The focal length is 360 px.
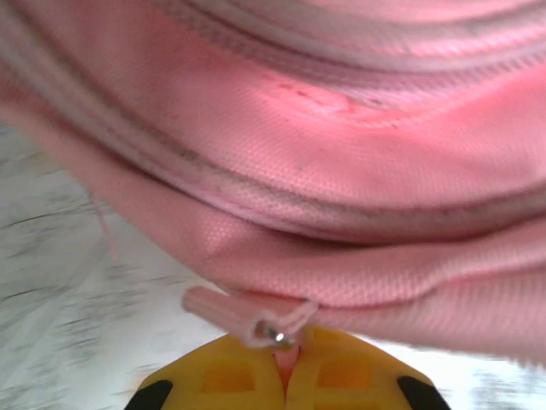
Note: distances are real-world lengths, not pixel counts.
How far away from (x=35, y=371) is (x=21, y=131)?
95mm

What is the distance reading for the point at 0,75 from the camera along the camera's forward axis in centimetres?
13.0

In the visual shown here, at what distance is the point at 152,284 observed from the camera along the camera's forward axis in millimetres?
137

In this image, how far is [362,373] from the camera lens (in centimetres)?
6.7

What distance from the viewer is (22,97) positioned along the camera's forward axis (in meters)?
0.13

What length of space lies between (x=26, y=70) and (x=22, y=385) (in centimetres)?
12.3

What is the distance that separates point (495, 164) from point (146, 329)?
14.3 centimetres

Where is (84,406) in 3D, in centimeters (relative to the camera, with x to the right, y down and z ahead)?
(-7.6, 8.2, 14.2)

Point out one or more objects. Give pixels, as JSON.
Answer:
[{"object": "backpack", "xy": [348, 172]}]

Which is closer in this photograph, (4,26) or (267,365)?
(267,365)

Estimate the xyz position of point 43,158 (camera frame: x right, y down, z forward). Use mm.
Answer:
(-89, -18, 137)

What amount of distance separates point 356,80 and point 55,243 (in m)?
0.13

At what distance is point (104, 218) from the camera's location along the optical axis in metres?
0.14

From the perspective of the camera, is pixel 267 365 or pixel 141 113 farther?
pixel 141 113

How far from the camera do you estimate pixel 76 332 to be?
0.14 metres

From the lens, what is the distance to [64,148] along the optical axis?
12.9 centimetres

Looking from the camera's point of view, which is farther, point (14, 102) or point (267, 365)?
point (14, 102)

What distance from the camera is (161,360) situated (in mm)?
139
